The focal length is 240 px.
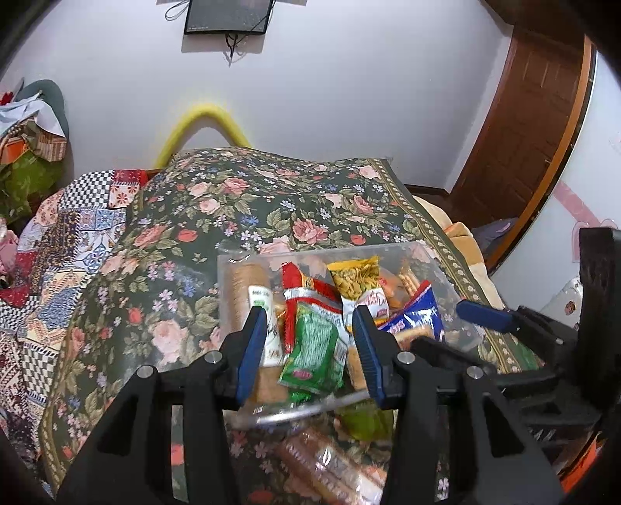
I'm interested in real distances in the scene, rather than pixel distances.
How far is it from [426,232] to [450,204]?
195.2 centimetres

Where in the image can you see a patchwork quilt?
(50,249)

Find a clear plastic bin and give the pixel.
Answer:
(441, 294)

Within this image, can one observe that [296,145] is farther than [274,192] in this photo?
Yes

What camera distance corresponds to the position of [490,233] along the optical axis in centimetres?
135.2

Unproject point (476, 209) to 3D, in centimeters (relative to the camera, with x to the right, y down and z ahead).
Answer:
(145.7, -36.7, 171.0)

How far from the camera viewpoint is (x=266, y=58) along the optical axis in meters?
0.898

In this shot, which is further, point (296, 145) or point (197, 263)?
point (296, 145)

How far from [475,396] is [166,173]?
0.639m

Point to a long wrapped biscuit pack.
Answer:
[330, 462]

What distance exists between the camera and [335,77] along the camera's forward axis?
3.532ft

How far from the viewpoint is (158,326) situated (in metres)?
0.213

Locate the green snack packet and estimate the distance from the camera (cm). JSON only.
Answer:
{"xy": [313, 356], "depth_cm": 15.4}

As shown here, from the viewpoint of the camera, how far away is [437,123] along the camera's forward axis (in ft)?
4.826

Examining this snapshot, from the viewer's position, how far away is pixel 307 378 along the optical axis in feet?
0.483

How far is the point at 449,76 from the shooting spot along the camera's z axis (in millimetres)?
1166

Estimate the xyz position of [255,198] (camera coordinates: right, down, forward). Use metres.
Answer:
(-0.089, -0.084, 0.370)

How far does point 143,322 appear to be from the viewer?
8.10 inches

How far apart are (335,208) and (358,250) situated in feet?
0.637

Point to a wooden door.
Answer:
(532, 117)

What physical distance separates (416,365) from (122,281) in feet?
1.032

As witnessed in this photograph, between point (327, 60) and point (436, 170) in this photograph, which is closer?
point (327, 60)
